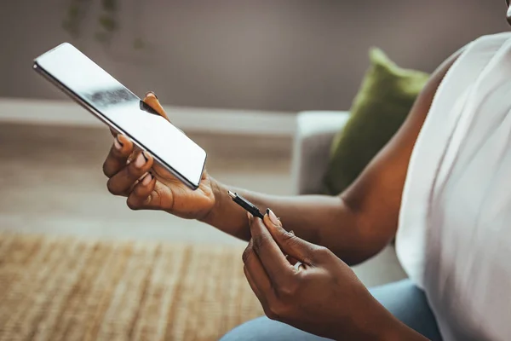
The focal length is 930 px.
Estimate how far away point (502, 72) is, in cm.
72.4
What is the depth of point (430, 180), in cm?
76.1
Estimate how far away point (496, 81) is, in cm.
72.7
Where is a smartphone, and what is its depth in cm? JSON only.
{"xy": [122, 111], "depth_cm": 68.5}
